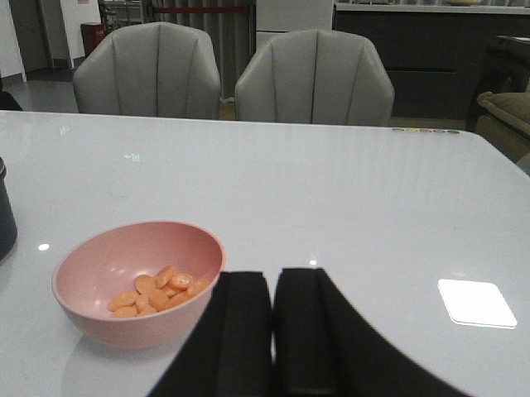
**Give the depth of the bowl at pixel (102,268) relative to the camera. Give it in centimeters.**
About 36.9 cm from the camera.

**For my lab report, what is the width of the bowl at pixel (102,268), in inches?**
Approximately 4.9 in.

